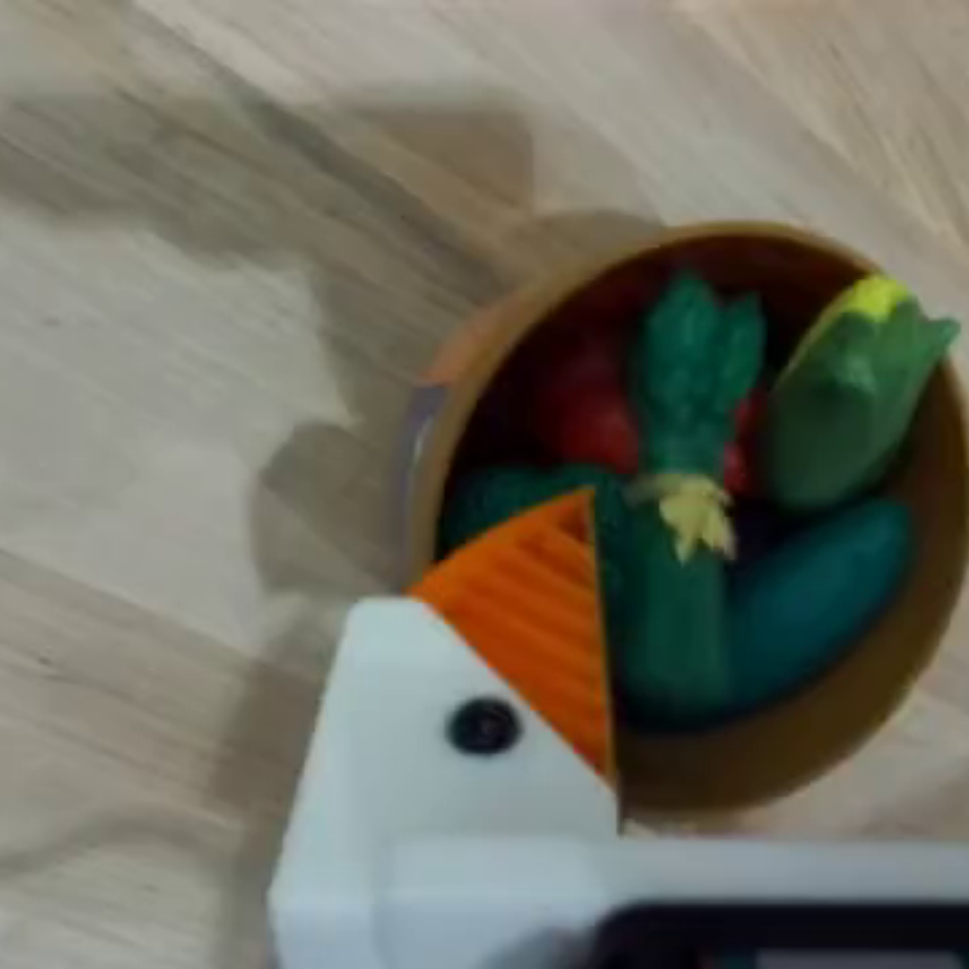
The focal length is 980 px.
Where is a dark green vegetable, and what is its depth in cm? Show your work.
Pixel: (682, 526)
Endpoints: (663, 719), (703, 285)
Size in the image = √((703 − 663)² + (719 − 285)²) = 436 px
True size ≈ 10.4 cm
Depth = focal length × true size ÷ size in the image = 980 × 10.4 ÷ 436 = 23.4 cm
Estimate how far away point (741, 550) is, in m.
0.266
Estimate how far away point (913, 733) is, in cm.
37.8
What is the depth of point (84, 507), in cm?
26.1
